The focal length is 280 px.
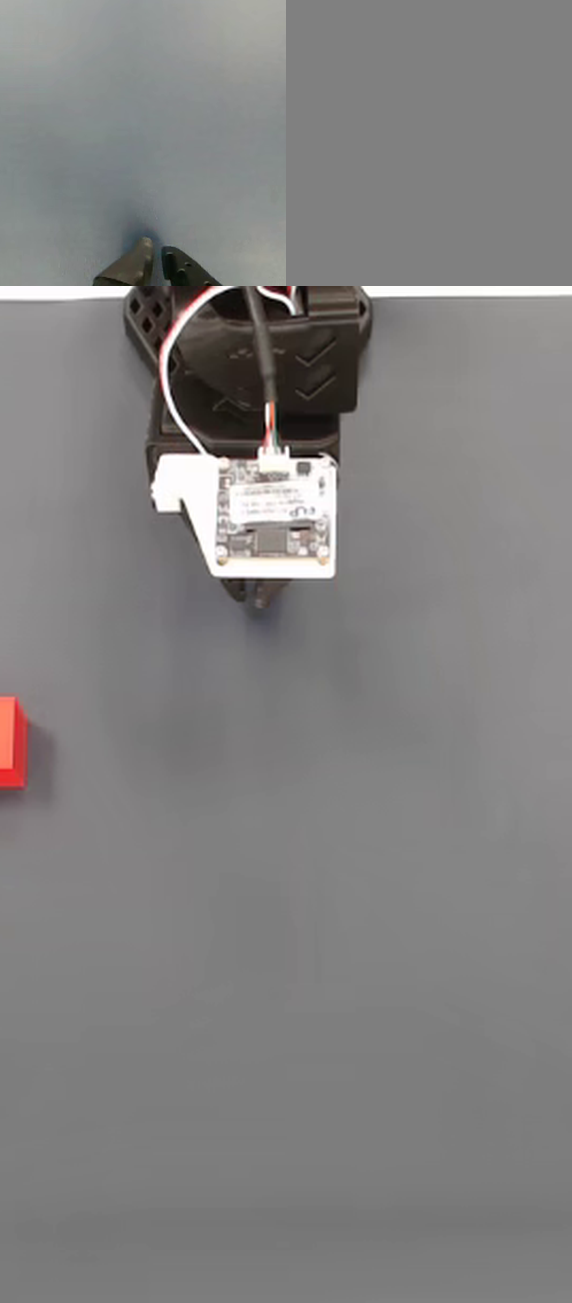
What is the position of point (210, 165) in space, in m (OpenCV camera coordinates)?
(0.035, 0.012, 0.154)

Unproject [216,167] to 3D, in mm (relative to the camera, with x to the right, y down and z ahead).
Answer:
(38, 13, 154)

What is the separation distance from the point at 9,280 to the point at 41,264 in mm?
19

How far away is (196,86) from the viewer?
6.35 inches

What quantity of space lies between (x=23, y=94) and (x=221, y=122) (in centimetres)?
11.1

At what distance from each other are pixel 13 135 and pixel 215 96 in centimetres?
11.4

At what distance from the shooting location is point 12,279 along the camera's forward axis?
0.138m

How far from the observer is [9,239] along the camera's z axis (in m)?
0.142

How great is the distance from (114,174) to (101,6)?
9.7 centimetres

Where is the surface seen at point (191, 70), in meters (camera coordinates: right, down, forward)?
(0.026, -0.039, 0.163)

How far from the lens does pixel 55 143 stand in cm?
15.3

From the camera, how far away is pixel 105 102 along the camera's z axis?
0.158 metres

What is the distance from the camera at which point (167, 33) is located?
0.546ft

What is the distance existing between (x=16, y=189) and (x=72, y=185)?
3.1 cm

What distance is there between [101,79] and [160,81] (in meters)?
0.033

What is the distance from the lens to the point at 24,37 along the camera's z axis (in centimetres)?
16.4

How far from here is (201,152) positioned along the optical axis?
15.5 centimetres

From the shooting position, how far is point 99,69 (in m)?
0.162
